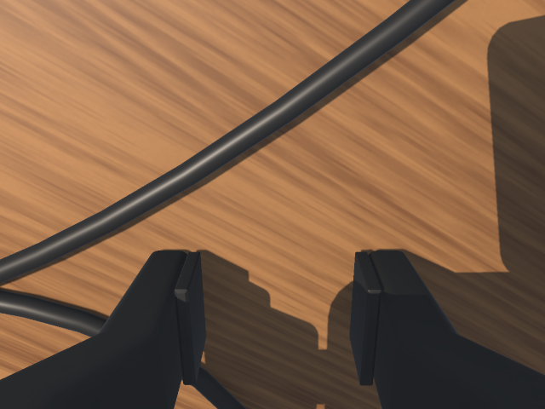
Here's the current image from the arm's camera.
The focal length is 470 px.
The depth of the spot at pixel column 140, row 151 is 8.7 cm.
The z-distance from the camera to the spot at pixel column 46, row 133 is 8.6 cm.
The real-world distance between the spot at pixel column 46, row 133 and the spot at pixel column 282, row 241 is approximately 4.9 cm.
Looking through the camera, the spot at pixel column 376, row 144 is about 8.7 cm away.
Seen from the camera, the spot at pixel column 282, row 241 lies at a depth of 9.5 cm.
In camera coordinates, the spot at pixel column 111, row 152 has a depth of 8.7 cm.
